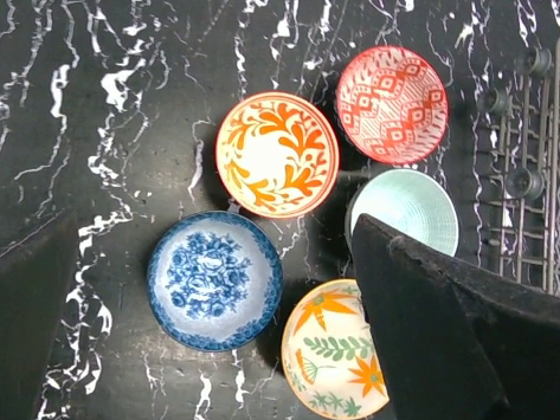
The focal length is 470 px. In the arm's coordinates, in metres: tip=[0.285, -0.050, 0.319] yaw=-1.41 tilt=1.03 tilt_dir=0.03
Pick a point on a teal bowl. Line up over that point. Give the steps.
Teal bowl: pixel (405, 198)
Where the gripper would land: (151, 223)
Gap right in the image ≈ 0.250 m
Gap up in the image ≈ 0.026 m
Image right, in the arm's axes = (cos(yaw), sin(yaw)) = (cos(-1.41), sin(-1.41)) = (0.160, -0.987)
Image up, in the arm's axes = (-sin(yaw), cos(yaw)) = (0.987, 0.160)
Move = gap right · image right + gap up · image up = 0.250 · (0.160, -0.987) + 0.026 · (0.987, 0.160) = (0.066, -0.243) m
New position = tip + move = (0.285, -0.050) + (0.066, -0.243) = (0.351, -0.293) m
Distance to move = √(0.066² + (-0.243)²) = 0.252 m
Lined up already (within 0.02 m)? 0.252 ≥ 0.02, so no
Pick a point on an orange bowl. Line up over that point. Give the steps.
Orange bowl: pixel (276, 143)
Where the gripper would land: (151, 223)
Gap right in the image ≈ 0.120 m
Gap up in the image ≈ 0.079 m
Image right, in the arm's axes = (cos(yaw), sin(yaw)) = (cos(-1.41), sin(-1.41)) = (0.160, -0.987)
Image up, in the arm's axes = (-sin(yaw), cos(yaw)) = (0.987, 0.160)
Move = gap right · image right + gap up · image up = 0.120 · (0.160, -0.987) + 0.079 · (0.987, 0.160) = (0.097, -0.106) m
New position = tip + move = (0.285, -0.050) + (0.097, -0.106) = (0.382, -0.156) m
Distance to move = √(0.097² + (-0.106)²) = 0.144 m
Lined up already (within 0.02 m)? 0.144 ≥ 0.02, so no
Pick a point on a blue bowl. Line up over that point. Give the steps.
Blue bowl: pixel (216, 271)
Where the gripper would land: (151, 223)
Gap right in the image ≈ 0.062 m
Gap up in the image ≈ -0.044 m
Image right, in the arm's axes = (cos(yaw), sin(yaw)) = (cos(-1.41), sin(-1.41)) = (0.160, -0.987)
Image up, in the arm's axes = (-sin(yaw), cos(yaw)) = (0.987, 0.160)
Move = gap right · image right + gap up · image up = 0.062 · (0.160, -0.987) + (-0.044) · (0.987, 0.160) = (-0.034, -0.068) m
New position = tip + move = (0.285, -0.050) + (-0.034, -0.068) = (0.251, -0.118) m
Distance to move = √((-0.034)² + (-0.068)²) = 0.076 m
Lined up already (within 0.02 m)? 0.076 ≥ 0.02, so no
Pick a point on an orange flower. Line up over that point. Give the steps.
Orange flower: pixel (371, 375)
Where the gripper would land: (151, 223)
Gap right in the image ≈ 0.206 m
Gap up in the image ≈ -0.141 m
Image right, in the arm's axes = (cos(yaw), sin(yaw)) = (cos(-1.41), sin(-1.41)) = (0.160, -0.987)
Image up, in the arm's axes = (-sin(yaw), cos(yaw)) = (0.987, 0.160)
Move = gap right · image right + gap up · image up = 0.206 · (0.160, -0.987) + (-0.141) · (0.987, 0.160) = (-0.106, -0.226) m
New position = tip + move = (0.285, -0.050) + (-0.106, -0.226) = (0.179, -0.276) m
Distance to move = √((-0.106)² + (-0.226)²) = 0.250 m
Lined up already (within 0.02 m)? 0.250 ≥ 0.02, so no
